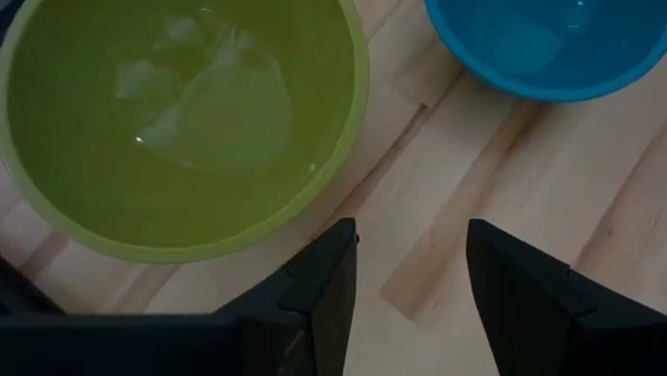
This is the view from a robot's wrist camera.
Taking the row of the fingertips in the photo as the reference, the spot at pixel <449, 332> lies below it.
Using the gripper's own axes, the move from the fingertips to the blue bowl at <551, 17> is 4.4 in right, 2.5 in up and 8.4 in forward.
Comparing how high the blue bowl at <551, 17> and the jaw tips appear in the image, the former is higher.
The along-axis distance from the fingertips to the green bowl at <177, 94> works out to 6.8 in.
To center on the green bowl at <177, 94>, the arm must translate left.
